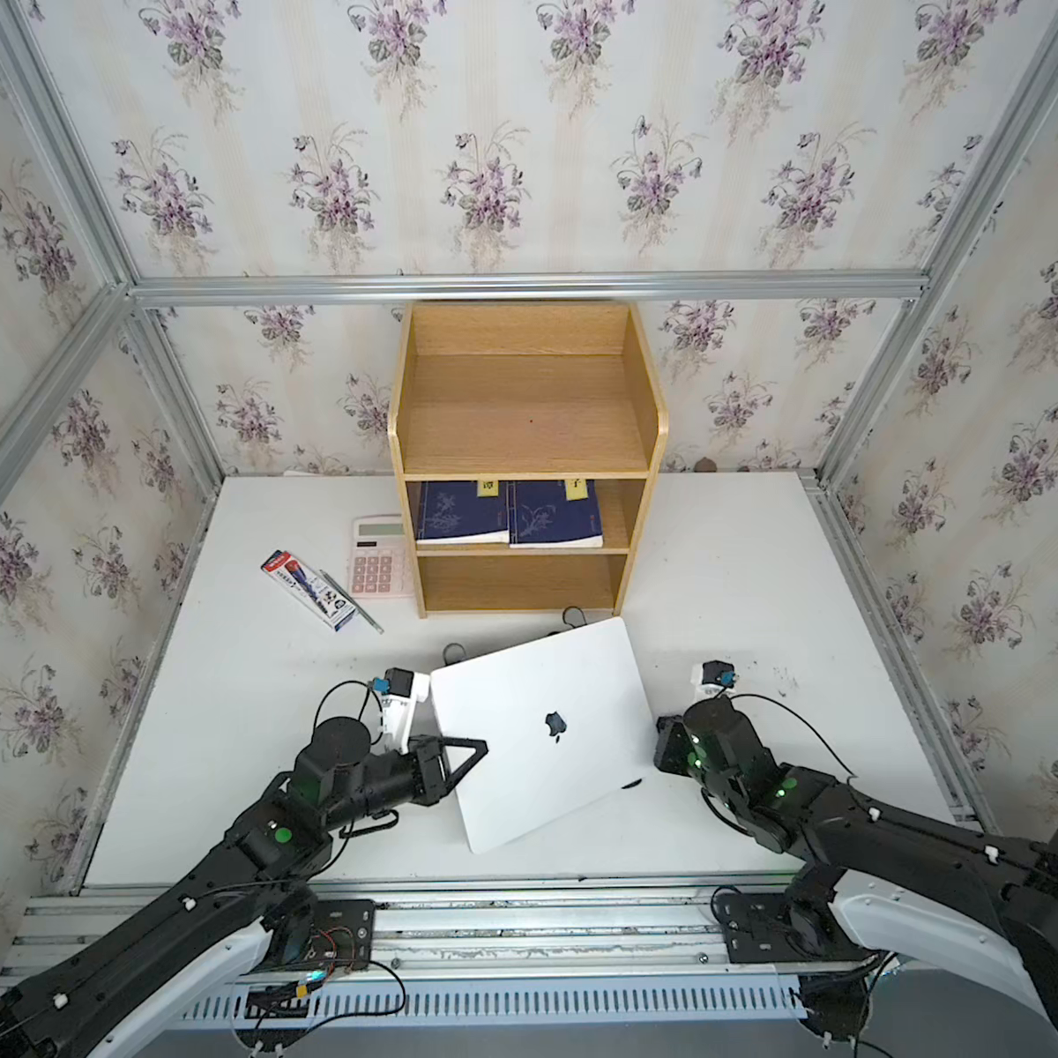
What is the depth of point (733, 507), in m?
1.197
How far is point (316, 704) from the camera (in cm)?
70.1
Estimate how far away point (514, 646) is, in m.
0.809
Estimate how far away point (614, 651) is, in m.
0.905
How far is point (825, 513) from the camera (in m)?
1.207
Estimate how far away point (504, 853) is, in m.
0.804
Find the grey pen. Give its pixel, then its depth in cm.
(326, 577), 107.5 cm
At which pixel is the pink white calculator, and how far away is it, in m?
(379, 557), 1.081 m
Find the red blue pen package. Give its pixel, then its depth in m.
(322, 600), 1.030 m
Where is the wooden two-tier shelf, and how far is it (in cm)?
(526, 450), 80.2 cm
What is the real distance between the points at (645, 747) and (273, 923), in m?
0.487
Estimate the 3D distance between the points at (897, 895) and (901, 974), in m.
0.234
